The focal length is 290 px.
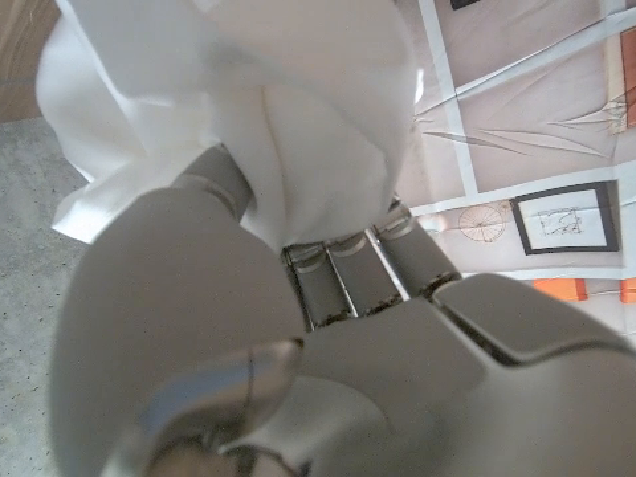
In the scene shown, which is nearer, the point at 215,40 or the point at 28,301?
the point at 215,40

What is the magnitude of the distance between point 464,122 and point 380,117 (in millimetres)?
453

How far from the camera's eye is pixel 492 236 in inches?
20.94

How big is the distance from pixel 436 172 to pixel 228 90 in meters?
0.506

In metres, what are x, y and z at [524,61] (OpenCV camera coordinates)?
(0.269, -0.214, 0.416)

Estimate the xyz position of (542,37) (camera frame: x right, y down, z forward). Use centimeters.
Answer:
(27.9, -23.1, 39.8)

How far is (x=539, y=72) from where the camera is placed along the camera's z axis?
1.353ft

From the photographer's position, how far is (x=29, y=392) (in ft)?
1.963

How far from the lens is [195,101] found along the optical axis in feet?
0.302

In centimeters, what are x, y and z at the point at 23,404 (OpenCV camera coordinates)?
(-64.6, 33.5, 59.1)

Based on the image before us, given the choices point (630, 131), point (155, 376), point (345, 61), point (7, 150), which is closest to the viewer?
point (155, 376)

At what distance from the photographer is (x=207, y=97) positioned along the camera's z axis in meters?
0.090

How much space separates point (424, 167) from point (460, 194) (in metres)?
0.073

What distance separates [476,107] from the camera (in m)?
0.464

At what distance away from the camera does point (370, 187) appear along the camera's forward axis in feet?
0.350

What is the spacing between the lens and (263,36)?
0.086 meters

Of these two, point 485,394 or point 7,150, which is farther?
point 7,150

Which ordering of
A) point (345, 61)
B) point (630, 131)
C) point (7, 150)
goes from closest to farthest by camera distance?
point (345, 61) < point (630, 131) < point (7, 150)

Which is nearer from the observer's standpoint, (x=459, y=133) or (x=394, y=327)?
(x=394, y=327)

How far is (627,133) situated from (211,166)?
20.65 inches

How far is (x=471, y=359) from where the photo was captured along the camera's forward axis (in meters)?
0.058

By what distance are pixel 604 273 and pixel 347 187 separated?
1.831 feet

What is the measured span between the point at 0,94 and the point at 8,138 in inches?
6.68
